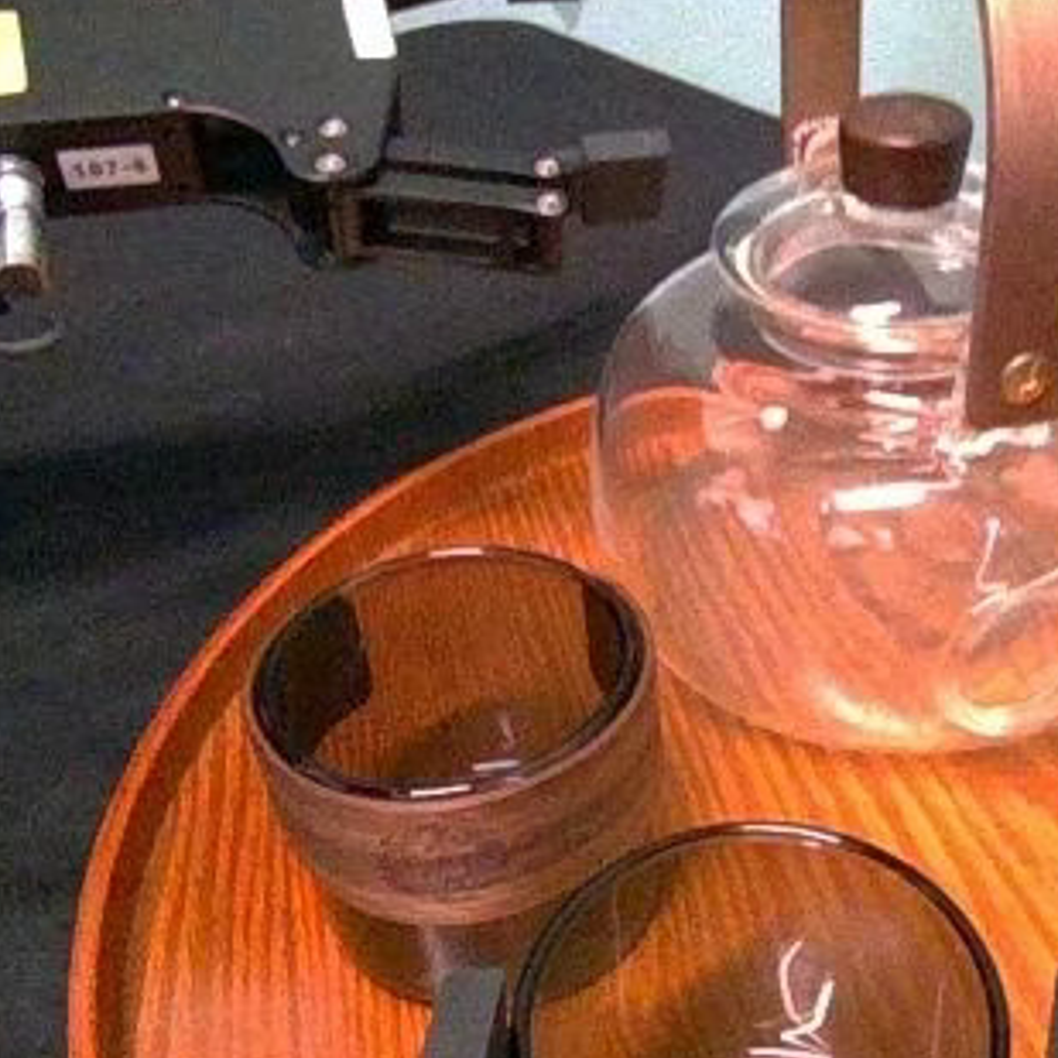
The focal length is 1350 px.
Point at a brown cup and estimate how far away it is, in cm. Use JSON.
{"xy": [457, 707], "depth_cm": 28.5}
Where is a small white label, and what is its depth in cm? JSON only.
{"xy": [90, 166], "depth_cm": 26.8}
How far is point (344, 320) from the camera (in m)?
0.48
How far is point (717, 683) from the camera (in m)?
0.29
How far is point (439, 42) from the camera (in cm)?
74.7
